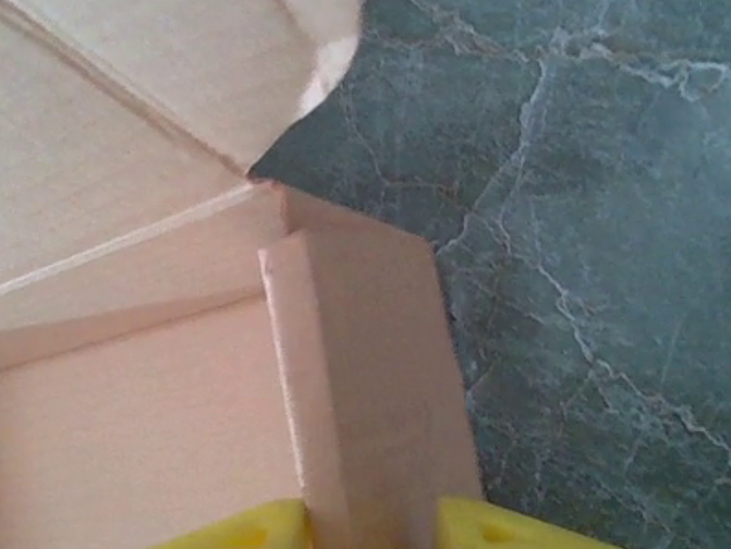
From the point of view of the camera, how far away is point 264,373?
145 millimetres

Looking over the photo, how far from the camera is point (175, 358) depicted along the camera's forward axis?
15.8 centimetres

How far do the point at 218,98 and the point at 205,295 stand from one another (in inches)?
2.56

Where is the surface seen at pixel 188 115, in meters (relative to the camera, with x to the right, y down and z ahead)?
(-0.020, -0.018, 0.083)

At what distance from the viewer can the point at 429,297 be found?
0.12 metres

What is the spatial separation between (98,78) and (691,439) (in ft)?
0.30

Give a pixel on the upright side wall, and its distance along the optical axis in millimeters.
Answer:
(363, 358), 97 millimeters

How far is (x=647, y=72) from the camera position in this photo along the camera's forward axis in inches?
4.21

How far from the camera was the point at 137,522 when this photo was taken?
163mm

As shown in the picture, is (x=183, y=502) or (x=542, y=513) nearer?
(x=542, y=513)

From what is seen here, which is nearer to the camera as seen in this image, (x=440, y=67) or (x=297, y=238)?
(x=297, y=238)

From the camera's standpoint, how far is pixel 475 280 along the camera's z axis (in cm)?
12.2

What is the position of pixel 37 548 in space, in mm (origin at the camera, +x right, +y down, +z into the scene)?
(-82, 68, 181)

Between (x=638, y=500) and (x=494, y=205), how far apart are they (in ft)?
0.17

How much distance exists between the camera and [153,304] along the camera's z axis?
14.4 centimetres

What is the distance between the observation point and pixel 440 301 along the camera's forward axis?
12.4 centimetres

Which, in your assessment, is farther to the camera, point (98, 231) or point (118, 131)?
point (98, 231)
